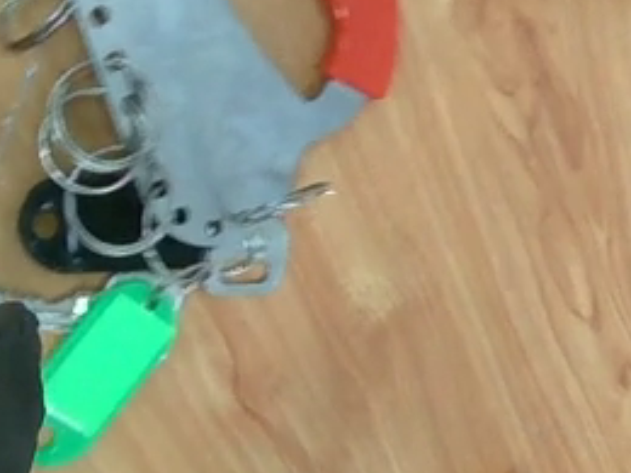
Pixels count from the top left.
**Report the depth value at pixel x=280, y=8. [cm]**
25.6 centimeters

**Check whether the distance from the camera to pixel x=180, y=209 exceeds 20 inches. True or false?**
false

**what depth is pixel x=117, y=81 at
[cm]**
22.7 centimeters

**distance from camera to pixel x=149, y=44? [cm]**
23.0 centimeters

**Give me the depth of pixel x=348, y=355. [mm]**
288 millimeters

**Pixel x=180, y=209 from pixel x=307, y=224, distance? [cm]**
4.1 centimeters

